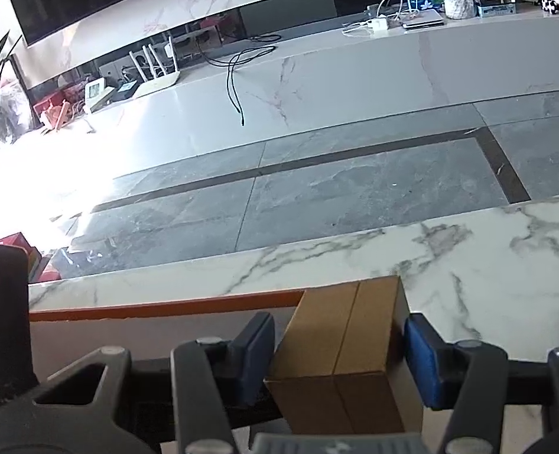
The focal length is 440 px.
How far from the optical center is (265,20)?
1.678 meters

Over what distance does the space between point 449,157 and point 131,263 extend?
102.4 centimetres

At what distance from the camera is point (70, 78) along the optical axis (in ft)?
6.129

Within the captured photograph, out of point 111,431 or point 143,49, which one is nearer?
point 111,431

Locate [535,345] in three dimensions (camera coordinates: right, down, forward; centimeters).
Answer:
(19.7, 9.5, 29.7)

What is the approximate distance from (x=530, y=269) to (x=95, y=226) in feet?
5.106

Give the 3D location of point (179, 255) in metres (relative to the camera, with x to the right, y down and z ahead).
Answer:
(-0.294, 0.083, 1.277)

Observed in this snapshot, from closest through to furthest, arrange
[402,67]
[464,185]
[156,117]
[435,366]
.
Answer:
[435,366], [464,185], [402,67], [156,117]

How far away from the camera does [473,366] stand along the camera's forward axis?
0.267ft

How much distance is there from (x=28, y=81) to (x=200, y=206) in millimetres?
1289

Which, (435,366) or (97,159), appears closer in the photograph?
(435,366)

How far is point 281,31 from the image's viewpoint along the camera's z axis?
172.5cm

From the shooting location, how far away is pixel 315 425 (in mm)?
120

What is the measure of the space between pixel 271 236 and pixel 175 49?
3.216 feet

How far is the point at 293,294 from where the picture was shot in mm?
266

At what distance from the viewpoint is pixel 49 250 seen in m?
1.594

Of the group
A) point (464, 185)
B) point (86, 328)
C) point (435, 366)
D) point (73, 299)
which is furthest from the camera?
point (464, 185)

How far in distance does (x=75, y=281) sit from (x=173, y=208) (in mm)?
945

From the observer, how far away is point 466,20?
1.327m

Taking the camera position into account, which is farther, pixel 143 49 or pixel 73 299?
pixel 143 49

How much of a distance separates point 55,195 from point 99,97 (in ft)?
1.756

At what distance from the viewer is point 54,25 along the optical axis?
5.261ft

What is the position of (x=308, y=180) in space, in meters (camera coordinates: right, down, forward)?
(0.088, -0.144, 1.377)
